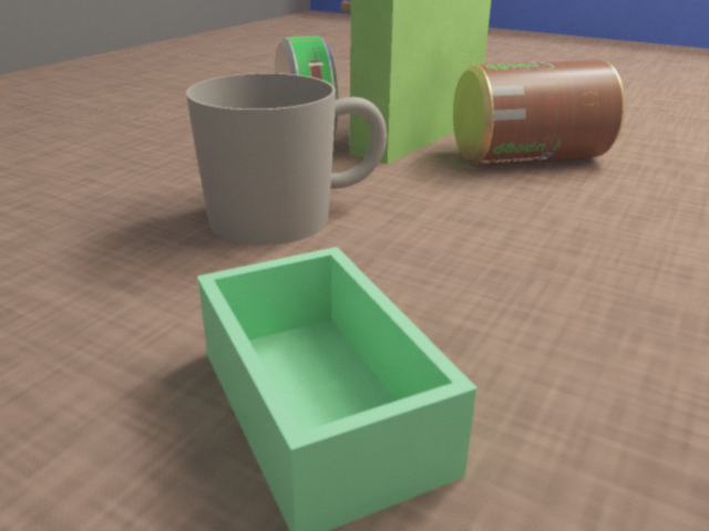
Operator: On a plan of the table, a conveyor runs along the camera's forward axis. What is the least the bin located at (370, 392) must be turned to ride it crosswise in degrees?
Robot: 64 degrees
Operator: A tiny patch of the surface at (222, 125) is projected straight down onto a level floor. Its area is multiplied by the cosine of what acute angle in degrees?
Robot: 88 degrees
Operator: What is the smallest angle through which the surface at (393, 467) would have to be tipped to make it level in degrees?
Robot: 90 degrees
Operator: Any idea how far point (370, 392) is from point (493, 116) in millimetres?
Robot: 267 mm
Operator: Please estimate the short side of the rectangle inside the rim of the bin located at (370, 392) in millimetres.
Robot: 53 mm
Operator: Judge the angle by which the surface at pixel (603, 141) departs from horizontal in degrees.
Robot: 67 degrees
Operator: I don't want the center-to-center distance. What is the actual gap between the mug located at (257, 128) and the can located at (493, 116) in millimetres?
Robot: 86 mm
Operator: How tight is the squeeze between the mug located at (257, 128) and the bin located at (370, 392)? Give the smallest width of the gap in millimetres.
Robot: 84 mm
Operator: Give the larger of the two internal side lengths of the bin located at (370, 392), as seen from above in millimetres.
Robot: 98 mm
